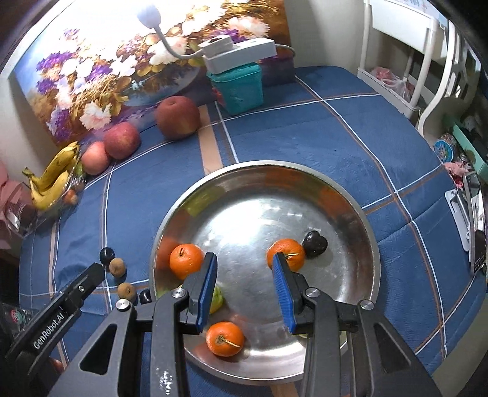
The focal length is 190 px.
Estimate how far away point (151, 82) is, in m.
0.270
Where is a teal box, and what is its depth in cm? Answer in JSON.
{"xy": [238, 87], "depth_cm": 25.6}
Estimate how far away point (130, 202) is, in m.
0.258
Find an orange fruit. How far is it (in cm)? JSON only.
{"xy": [292, 248], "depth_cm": 16.7}
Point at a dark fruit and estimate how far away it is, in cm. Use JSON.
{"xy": [314, 244], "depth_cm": 17.6}
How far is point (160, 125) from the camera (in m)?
0.267
